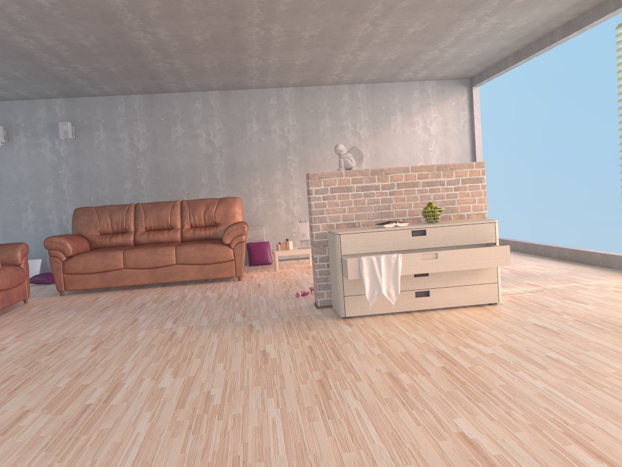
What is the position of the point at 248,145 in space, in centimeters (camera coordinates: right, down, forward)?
(-89, -126, 767)

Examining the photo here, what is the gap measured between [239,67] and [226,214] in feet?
5.78

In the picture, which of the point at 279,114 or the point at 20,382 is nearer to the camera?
the point at 20,382

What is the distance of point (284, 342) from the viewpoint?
10.7ft

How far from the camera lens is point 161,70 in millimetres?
6260

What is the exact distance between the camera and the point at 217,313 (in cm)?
430

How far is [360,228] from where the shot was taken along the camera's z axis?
13.1 feet

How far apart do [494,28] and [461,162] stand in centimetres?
273

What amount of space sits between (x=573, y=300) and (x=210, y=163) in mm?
5218

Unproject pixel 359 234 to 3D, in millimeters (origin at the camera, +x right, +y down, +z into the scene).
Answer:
(335, 6, 3735)

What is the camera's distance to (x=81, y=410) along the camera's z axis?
2353mm

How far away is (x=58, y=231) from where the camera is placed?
24.5ft

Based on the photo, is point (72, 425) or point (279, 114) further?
point (279, 114)

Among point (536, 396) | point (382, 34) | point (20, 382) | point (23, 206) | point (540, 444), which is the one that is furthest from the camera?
point (23, 206)

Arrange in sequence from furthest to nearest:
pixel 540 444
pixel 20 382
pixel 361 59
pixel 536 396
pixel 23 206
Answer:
1. pixel 23 206
2. pixel 361 59
3. pixel 20 382
4. pixel 536 396
5. pixel 540 444

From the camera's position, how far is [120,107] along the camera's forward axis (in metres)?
7.46

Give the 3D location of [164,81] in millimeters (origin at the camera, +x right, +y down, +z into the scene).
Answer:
(-1853, -1922, 6833)

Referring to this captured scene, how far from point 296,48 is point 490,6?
1.98 m

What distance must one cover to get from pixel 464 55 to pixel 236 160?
3333 millimetres

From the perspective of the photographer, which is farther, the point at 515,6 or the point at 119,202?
the point at 119,202

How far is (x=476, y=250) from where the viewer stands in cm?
361

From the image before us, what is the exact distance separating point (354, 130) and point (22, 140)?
460cm

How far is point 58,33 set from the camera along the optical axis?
4.78 metres
